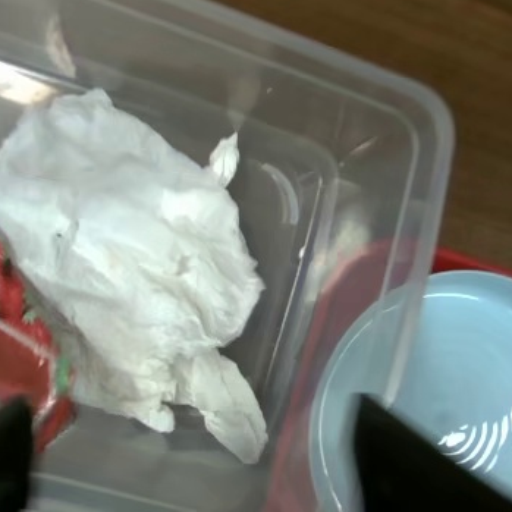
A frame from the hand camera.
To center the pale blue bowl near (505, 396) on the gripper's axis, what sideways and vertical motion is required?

Right 7.0 inches and down 4.9 inches

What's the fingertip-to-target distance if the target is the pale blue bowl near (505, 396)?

About 10.1 inches

